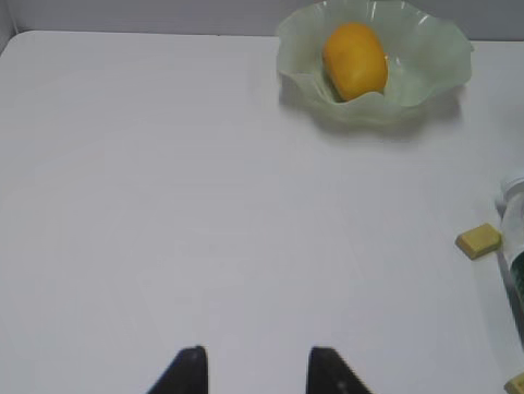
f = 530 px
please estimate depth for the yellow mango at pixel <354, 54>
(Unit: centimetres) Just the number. 56.0
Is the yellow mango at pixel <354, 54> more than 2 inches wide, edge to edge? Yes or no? yes
